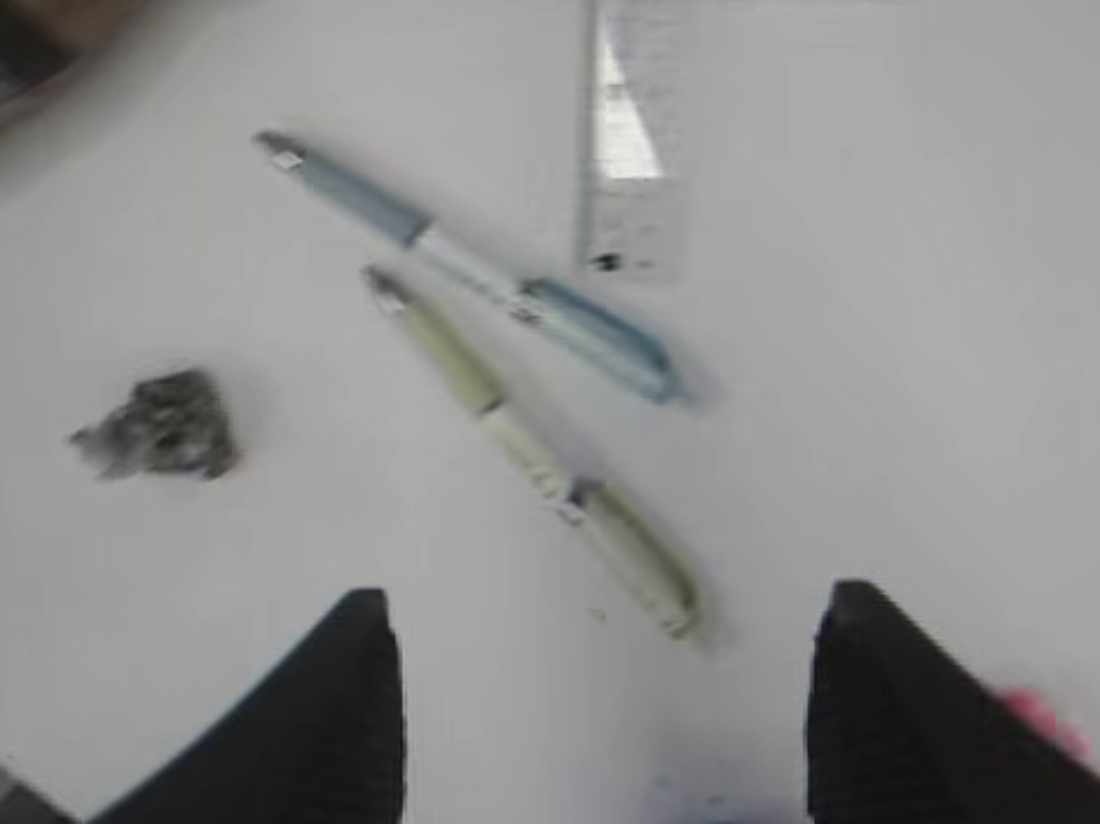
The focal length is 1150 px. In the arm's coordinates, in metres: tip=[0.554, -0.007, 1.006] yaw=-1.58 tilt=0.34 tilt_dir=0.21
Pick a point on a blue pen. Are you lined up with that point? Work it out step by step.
Blue pen: at (537, 303)
Where the gripper would land: (640, 393)
Gap right in the picture ~ -0.030 m
Gap up in the picture ~ 0.026 m
Picture right, in the arm's axes = (cos(yaw), sin(yaw)) = (cos(-1.58), sin(-1.58)) = (-0.009, -1.000)
Picture up, in the arm's axes = (-sin(yaw), cos(yaw)) = (1.000, -0.009)
Move = gap right * picture right + gap up * picture up = -0.030 * (-0.009, -1.000) + 0.026 * (1.000, -0.009) = (0.026, 0.030) m
New position = tip + move = (0.554, -0.007) + (0.026, 0.030) = (0.580, 0.023) m
Length of the move = sqrt(0.026**2 + 0.030**2) = 0.040 m
Lined up (within 0.02 m)? 0.040 >= 0.02, so no
